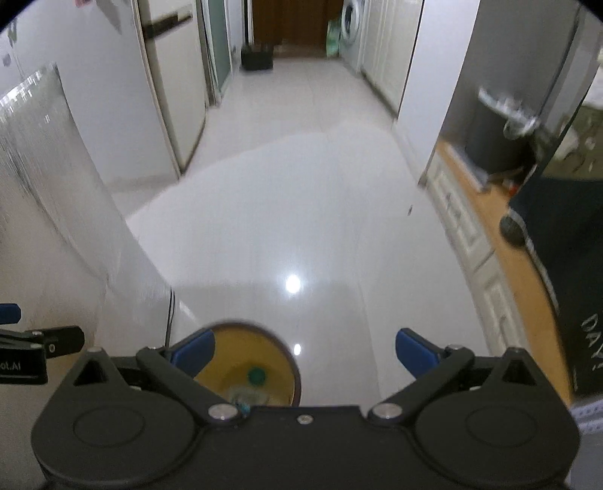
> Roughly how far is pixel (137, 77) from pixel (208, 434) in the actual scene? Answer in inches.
43.1 inches
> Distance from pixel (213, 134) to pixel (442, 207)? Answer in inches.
46.8 inches
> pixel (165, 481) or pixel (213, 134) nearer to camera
pixel (165, 481)
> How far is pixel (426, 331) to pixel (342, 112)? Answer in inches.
52.2 inches
